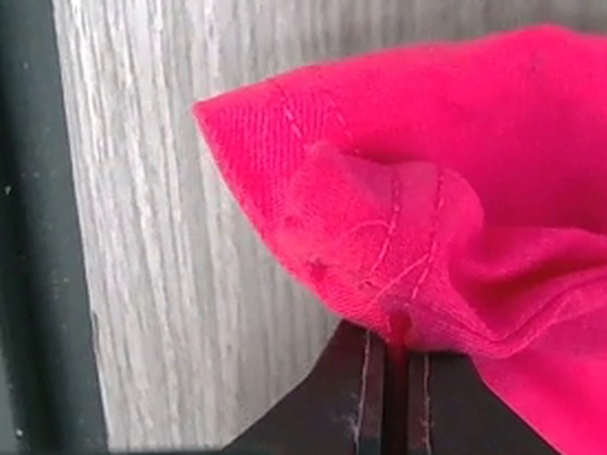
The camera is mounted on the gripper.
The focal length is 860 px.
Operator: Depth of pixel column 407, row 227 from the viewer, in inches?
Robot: About 5.0 inches.
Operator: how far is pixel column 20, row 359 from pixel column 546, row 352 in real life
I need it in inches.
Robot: About 4.6 inches.
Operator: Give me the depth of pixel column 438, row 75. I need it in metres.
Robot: About 0.150 metres.
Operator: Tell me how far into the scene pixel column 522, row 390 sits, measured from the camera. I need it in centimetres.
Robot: About 16.6 centimetres.
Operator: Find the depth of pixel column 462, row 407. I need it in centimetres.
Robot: About 9.5 centimetres.
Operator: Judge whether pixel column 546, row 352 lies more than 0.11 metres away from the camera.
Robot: Yep.
